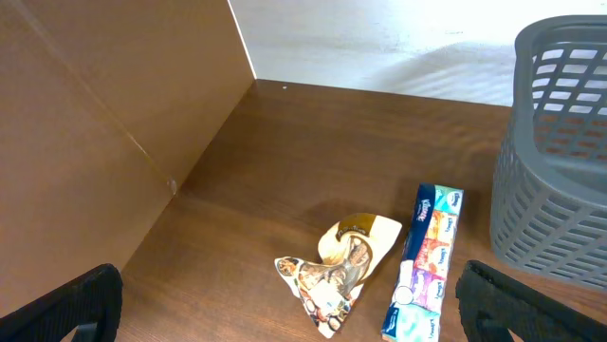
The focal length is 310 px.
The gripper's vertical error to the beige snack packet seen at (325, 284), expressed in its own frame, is 30.6 cm down.
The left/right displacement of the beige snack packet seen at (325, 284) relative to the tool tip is 3.4 cm to the right.
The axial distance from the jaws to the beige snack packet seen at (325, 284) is 29.2 cm.
